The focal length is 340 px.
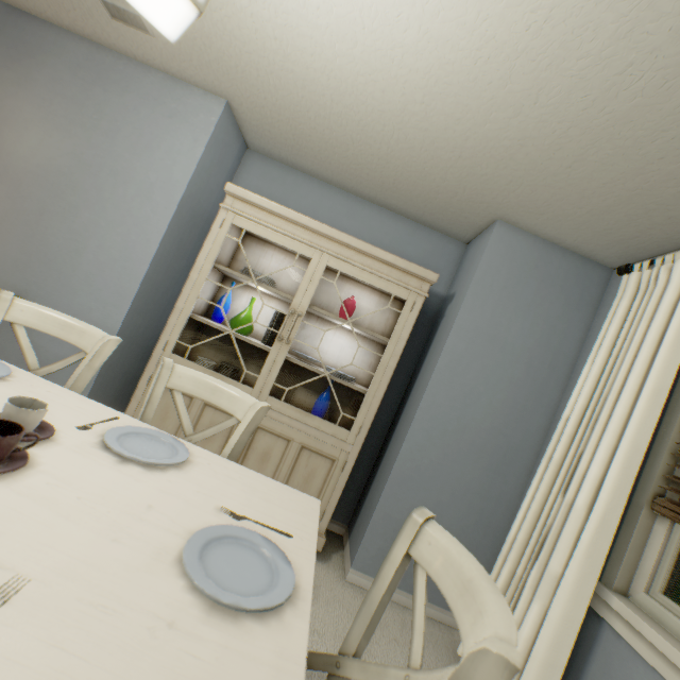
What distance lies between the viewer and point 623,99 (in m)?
1.21

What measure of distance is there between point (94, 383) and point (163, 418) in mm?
479

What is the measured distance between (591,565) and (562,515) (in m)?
0.20

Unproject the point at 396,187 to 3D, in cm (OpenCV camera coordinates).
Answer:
(40, -107, 238)

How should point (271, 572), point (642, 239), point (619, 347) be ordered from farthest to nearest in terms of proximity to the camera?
point (642, 239)
point (619, 347)
point (271, 572)

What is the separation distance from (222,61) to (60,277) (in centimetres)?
164

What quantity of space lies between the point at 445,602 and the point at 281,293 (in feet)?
7.27

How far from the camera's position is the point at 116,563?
585 mm

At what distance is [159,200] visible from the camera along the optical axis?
220 centimetres

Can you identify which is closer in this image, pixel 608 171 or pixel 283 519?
pixel 283 519

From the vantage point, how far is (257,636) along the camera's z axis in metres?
0.56

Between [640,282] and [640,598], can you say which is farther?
[640,282]

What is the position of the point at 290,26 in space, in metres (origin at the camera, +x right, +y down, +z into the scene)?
(-0.22, -1.38, 1.50)

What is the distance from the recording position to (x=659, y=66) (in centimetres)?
108

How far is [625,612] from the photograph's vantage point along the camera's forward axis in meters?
1.30

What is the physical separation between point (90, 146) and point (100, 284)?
2.98ft

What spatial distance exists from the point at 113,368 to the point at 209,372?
69cm

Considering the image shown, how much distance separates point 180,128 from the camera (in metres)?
2.22

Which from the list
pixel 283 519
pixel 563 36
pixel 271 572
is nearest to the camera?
pixel 271 572

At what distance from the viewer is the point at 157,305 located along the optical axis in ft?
8.09

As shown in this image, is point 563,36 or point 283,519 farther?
point 563,36

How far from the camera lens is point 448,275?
2740 mm

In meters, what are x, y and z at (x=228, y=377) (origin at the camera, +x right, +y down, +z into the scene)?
(-0.72, 0.24, 2.20)
